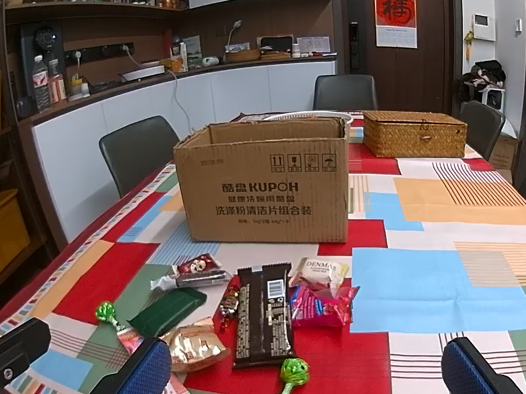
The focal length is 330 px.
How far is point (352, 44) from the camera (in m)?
2.257
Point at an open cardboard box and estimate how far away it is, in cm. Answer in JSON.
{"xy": [265, 188], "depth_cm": 42.1}
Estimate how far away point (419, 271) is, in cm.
39.6
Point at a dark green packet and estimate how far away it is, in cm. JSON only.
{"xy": [168, 311], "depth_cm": 33.8}
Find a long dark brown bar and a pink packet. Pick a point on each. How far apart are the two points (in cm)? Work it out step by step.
Long dark brown bar: pixel (263, 314), depth ~ 31.9 cm
Pink packet: pixel (321, 303), depth ~ 32.0 cm
Gap across the image ~ 5.8 cm
Depth gap = 32.0 - 31.9 = 0.1 cm
Distance = sqrt(gap across the image**2 + depth gap**2) = sqrt(5.8**2 + 0.1**2) = 5.8 cm
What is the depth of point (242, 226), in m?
0.456
